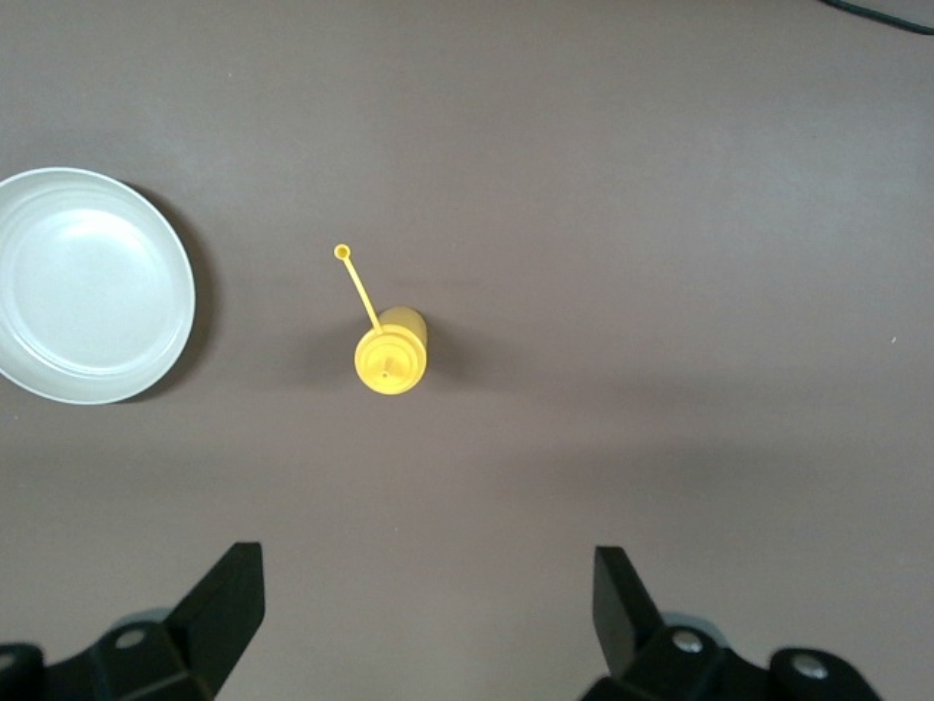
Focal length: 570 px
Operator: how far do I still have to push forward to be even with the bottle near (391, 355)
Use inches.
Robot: 8.1 inches.
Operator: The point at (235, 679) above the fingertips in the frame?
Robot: No.
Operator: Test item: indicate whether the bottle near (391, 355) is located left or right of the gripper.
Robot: Left.
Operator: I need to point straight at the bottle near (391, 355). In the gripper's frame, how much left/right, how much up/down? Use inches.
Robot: Left 1.5 inches, then up 1.4 inches.
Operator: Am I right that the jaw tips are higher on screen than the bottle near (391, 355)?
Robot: No.
